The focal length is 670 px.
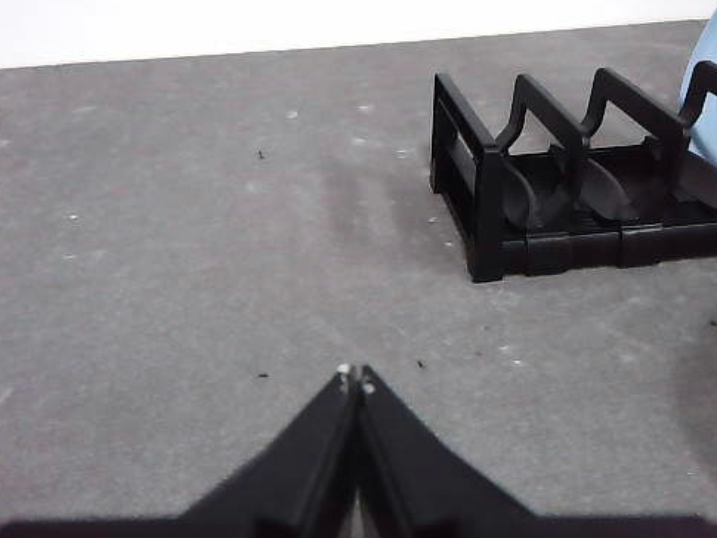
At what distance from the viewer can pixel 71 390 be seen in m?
0.300

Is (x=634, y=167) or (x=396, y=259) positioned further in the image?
(x=634, y=167)

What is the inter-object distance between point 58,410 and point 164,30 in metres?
0.533

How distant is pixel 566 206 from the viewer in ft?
1.192

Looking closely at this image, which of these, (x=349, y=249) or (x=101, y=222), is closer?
(x=349, y=249)

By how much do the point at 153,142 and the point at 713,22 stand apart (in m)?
0.414

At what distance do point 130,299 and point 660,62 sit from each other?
0.554 metres

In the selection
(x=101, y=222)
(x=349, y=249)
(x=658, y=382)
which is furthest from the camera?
(x=101, y=222)

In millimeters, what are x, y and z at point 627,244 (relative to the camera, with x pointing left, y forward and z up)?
(-145, 363, 13)

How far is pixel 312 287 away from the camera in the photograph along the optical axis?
361 millimetres

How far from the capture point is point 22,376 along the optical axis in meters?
0.309

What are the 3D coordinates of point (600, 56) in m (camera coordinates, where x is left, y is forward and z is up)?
(-0.245, 0.677, 0.215)

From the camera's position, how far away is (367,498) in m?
0.108

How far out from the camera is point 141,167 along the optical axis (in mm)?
492

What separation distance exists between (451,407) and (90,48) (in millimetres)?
610

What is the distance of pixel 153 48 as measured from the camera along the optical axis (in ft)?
2.366

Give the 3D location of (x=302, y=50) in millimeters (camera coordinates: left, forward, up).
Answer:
(61, 723, 237)

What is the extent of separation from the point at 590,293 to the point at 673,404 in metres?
0.080

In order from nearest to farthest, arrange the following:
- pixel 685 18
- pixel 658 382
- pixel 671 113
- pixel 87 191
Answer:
1. pixel 658 382
2. pixel 671 113
3. pixel 87 191
4. pixel 685 18

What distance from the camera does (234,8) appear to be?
71.1 cm

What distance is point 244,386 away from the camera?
299 millimetres

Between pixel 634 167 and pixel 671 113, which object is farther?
pixel 634 167

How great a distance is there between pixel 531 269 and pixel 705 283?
8.9cm
